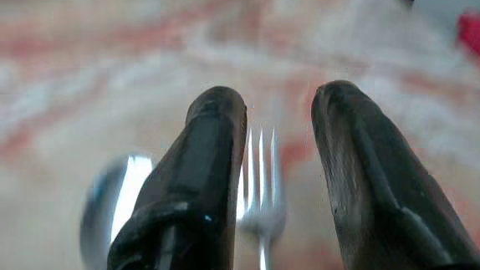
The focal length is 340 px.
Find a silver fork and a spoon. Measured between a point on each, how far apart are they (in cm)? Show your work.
Silver fork: pixel (261, 211), depth ≈ 15.6 cm
Spoon: pixel (114, 192), depth ≈ 13.6 cm
Offset across the image ≈ 6.1 cm
Depth offset = 15.6 - 13.6 = 2.0 cm
Straight-line distance = √(offset across the image² + depth offset²) = √(6.1² + 2.0²) = 6.4 cm
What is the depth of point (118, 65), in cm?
25.6
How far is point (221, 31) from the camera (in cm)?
30.9
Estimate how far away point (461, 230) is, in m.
0.066
